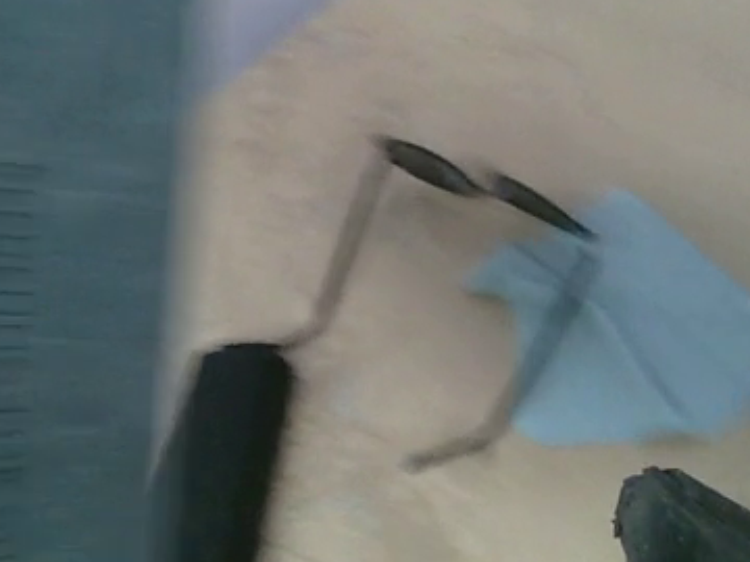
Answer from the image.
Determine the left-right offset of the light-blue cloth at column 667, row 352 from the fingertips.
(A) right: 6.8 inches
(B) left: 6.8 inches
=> A
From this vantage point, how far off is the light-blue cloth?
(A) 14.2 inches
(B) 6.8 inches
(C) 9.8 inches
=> A
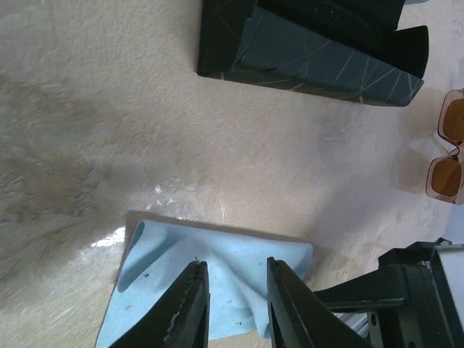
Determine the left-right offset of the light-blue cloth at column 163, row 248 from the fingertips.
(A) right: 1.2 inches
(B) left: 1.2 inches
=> B
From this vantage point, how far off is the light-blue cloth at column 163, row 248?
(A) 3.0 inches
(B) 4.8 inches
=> B
